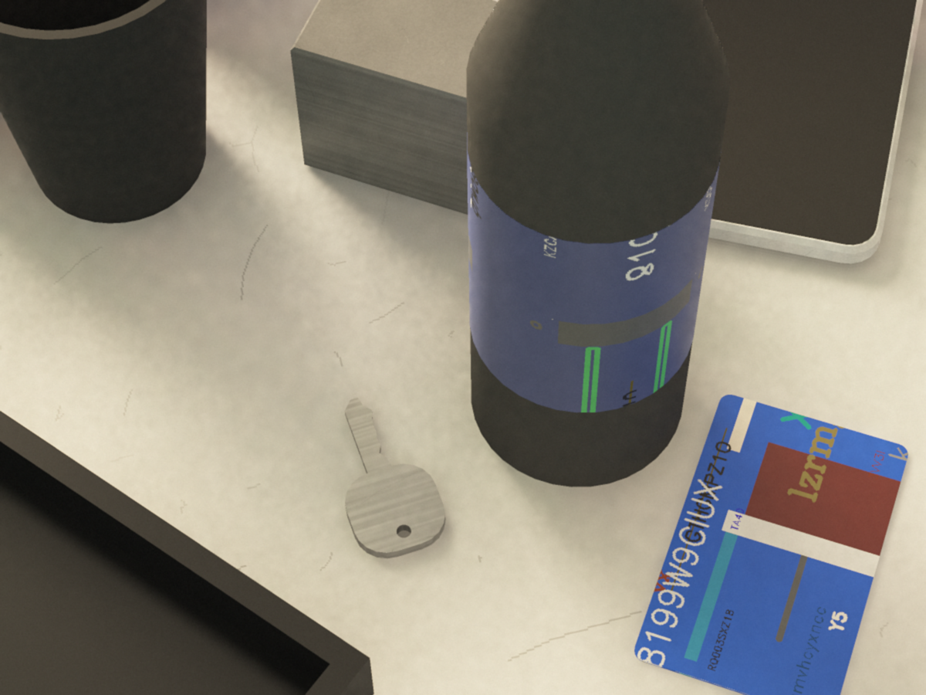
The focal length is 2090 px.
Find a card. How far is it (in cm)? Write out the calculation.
Position in the image: (772, 553)
Edges: (676, 526), (871, 584)
Span in pixels = √((871 − 676)² + (584 − 526)²) = 203 px
True span ≈ 5.4 cm
Depth = focal length × true span ÷ span in pixels = 2090 × 5.4 ÷ 203 = 55.6 cm
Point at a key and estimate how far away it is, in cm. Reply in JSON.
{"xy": [389, 496], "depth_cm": 57.0}
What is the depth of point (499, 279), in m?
0.51
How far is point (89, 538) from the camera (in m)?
0.56
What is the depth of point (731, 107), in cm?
63.6
